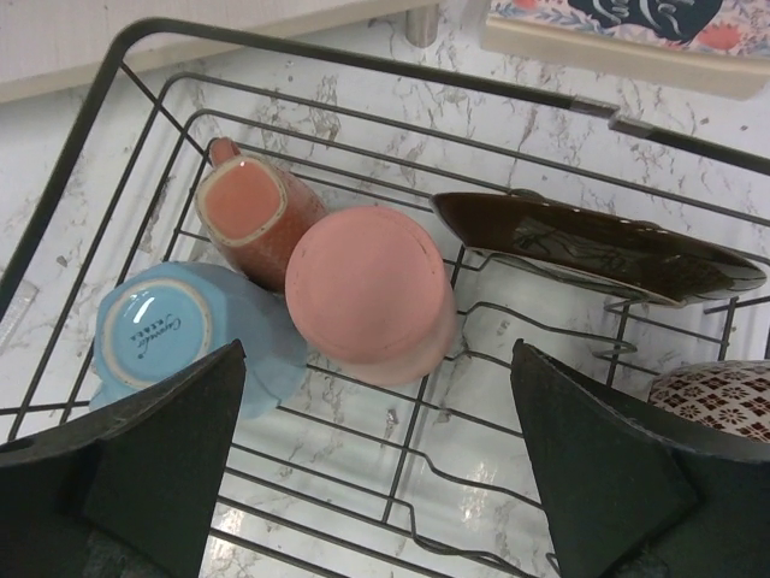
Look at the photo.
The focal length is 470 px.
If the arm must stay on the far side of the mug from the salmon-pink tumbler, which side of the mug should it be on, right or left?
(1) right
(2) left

(2) left

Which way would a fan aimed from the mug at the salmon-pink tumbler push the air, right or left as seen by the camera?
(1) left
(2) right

(2) right

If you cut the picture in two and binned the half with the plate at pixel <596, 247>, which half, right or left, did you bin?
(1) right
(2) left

(1) right

